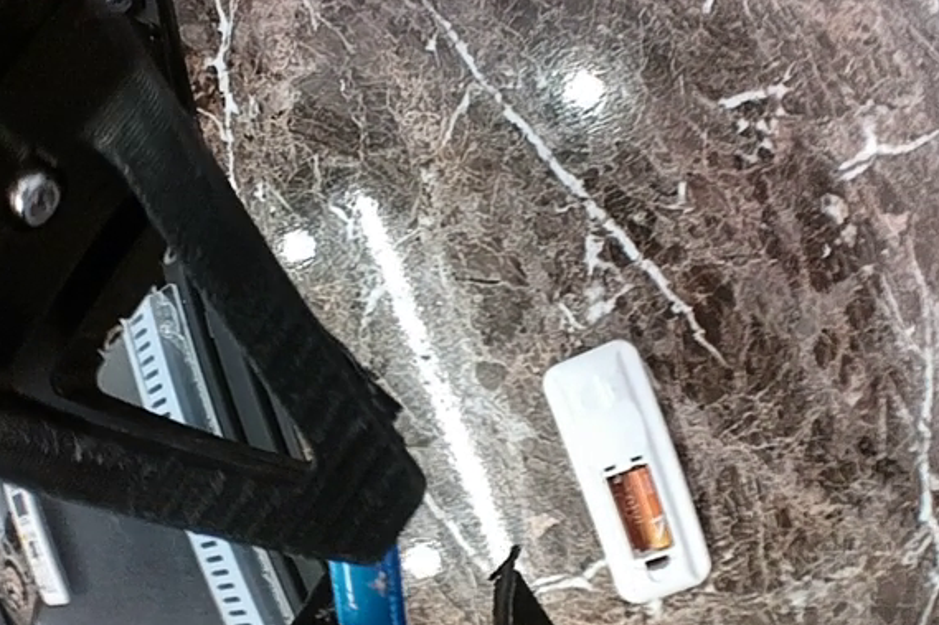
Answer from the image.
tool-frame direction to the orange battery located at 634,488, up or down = Down.
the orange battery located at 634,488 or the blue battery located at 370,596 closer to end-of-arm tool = The blue battery.
